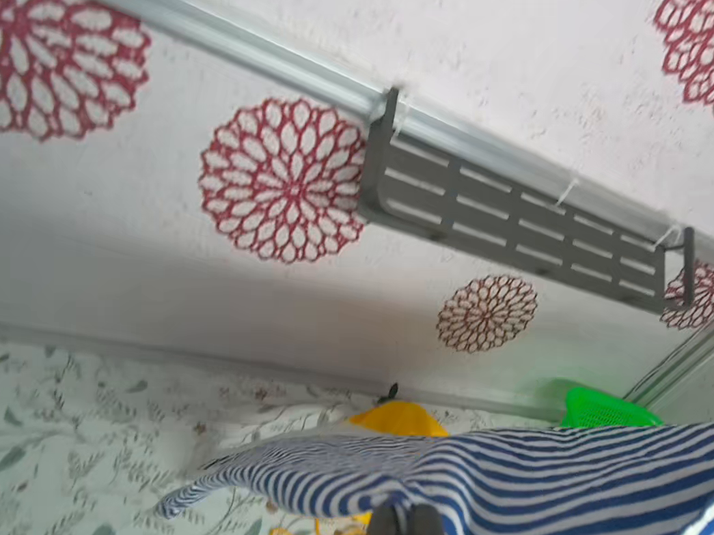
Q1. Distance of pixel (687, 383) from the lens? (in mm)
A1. 850 mm

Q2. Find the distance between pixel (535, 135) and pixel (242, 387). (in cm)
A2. 49.3 cm

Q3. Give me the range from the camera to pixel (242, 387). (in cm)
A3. 65.6 cm

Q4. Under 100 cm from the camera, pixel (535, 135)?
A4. yes

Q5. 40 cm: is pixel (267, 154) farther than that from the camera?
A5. yes

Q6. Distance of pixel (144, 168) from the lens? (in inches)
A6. 20.2 in

